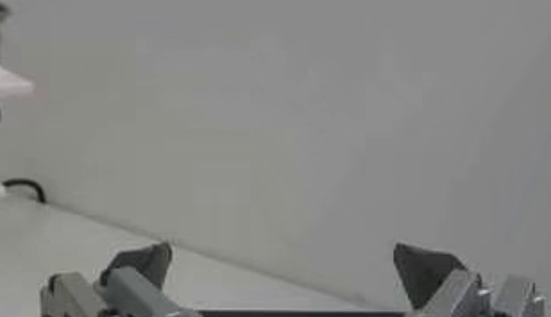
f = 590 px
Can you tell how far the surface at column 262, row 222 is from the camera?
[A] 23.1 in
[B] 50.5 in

[A] 23.1 in

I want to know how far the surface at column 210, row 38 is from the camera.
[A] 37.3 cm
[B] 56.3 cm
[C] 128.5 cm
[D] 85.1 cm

[B] 56.3 cm

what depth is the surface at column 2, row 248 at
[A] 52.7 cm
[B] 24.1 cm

[A] 52.7 cm

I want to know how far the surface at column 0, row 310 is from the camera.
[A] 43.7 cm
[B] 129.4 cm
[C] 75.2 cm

[A] 43.7 cm

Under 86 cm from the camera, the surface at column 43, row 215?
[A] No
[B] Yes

[B] Yes

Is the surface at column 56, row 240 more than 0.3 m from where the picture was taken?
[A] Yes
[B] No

[A] Yes

